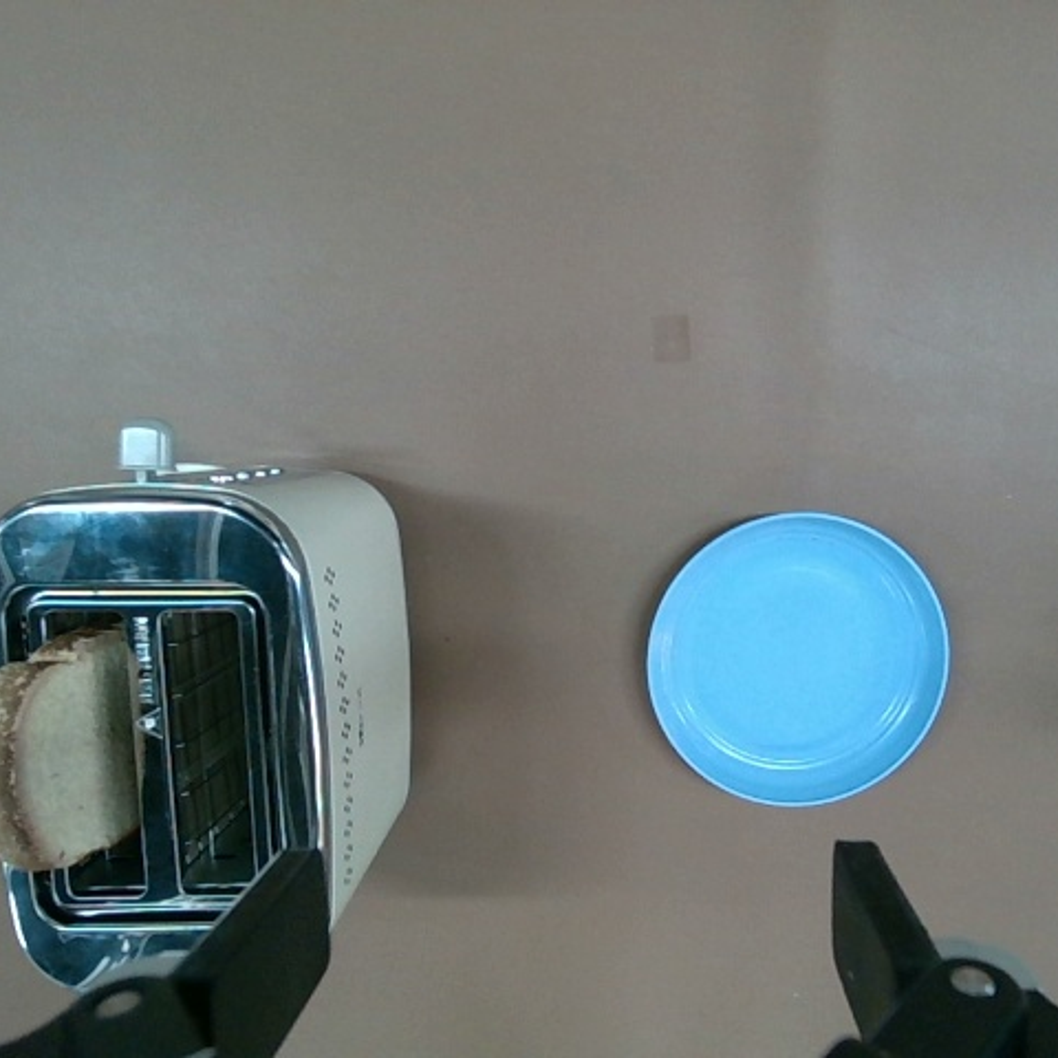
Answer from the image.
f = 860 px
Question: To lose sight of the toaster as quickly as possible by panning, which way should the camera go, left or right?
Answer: right

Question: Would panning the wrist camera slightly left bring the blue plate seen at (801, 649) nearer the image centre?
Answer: no

